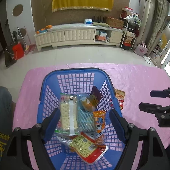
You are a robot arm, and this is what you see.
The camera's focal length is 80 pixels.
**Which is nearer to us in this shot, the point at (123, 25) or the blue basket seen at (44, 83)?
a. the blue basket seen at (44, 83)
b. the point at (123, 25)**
a. the blue basket seen at (44, 83)

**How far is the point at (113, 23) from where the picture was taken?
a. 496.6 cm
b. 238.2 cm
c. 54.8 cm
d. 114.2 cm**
d. 114.2 cm

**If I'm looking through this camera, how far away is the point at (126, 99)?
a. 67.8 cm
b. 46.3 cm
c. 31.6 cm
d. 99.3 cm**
c. 31.6 cm

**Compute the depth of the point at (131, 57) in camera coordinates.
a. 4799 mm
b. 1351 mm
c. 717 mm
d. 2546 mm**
b. 1351 mm

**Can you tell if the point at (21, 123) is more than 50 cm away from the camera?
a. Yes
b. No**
b. No

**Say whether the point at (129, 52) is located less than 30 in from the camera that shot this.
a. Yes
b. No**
b. No

